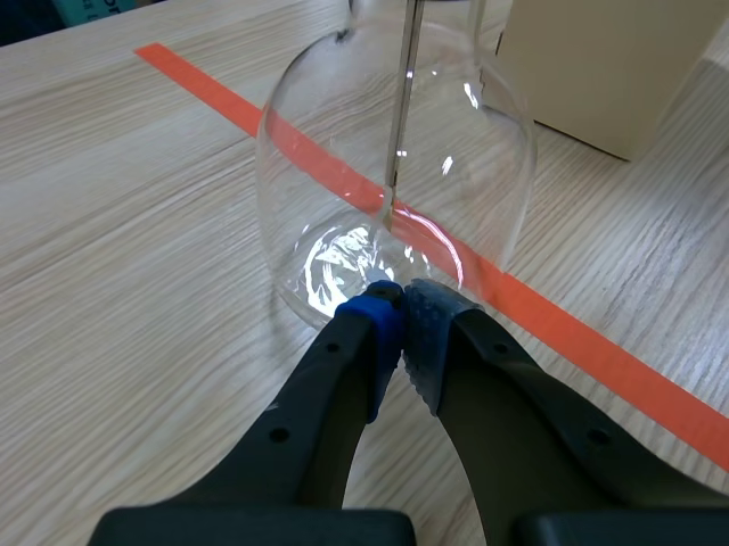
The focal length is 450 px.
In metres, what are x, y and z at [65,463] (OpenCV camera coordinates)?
(-0.098, 0.059, 0.144)

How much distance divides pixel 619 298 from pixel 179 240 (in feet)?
0.644

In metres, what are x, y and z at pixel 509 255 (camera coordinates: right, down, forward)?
(0.065, -0.012, 0.205)

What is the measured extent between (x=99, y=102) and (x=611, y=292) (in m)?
0.303

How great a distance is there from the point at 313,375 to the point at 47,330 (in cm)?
14.7

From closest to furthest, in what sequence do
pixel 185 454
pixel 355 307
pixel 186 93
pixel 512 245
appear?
pixel 355 307 < pixel 185 454 < pixel 512 245 < pixel 186 93

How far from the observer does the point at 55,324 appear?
175mm

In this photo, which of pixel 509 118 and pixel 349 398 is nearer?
pixel 349 398

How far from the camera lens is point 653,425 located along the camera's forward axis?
157 millimetres

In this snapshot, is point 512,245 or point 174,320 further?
point 512,245

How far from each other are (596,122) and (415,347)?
20.4 centimetres

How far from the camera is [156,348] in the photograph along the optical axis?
17.0cm

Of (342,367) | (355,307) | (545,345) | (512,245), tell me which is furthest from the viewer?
(512,245)

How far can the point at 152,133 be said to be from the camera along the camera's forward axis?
253mm

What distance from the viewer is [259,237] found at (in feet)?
0.678

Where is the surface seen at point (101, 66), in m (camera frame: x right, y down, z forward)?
(-0.179, -0.145, 0.297)

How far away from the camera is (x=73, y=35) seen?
320 millimetres

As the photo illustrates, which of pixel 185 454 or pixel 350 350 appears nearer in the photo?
pixel 350 350

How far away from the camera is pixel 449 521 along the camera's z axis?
5.38 inches

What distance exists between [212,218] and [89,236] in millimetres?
55

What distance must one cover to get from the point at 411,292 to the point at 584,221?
0.469ft

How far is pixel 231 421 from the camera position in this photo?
0.153m

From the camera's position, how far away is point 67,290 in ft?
0.606
